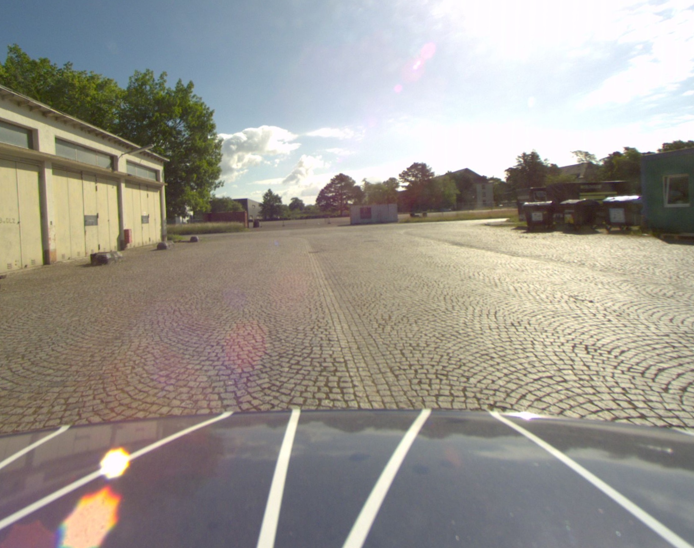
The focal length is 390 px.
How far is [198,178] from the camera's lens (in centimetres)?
2798

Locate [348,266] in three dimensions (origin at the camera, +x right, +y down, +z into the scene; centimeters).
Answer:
(-7, -27, 1200)

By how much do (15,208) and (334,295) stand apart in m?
11.0

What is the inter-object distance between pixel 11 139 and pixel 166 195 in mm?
15464

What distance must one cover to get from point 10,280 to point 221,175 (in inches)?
908

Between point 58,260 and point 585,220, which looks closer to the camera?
point 58,260

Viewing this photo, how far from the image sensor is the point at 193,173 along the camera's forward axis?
27.2 meters

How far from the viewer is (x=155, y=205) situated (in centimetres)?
2255

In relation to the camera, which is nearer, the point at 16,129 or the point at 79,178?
the point at 16,129

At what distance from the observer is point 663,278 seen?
347 inches

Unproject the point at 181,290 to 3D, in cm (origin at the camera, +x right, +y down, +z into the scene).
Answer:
(-385, 39, 858)

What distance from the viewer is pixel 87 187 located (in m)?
14.9

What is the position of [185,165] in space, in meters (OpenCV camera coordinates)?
(-12.68, -8.30, 27.74)

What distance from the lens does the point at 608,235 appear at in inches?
668

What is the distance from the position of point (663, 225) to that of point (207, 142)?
2688 cm

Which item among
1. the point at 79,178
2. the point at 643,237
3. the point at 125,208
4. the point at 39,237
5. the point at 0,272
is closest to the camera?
the point at 0,272

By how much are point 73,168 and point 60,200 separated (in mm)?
1487

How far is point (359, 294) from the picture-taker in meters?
7.94

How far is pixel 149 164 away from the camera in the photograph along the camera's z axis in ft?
69.4

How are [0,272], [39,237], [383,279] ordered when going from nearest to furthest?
[383,279] < [0,272] < [39,237]

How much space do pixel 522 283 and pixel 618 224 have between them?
12.6 m

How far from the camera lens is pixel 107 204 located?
16.7 metres

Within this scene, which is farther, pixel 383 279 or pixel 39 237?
pixel 39 237
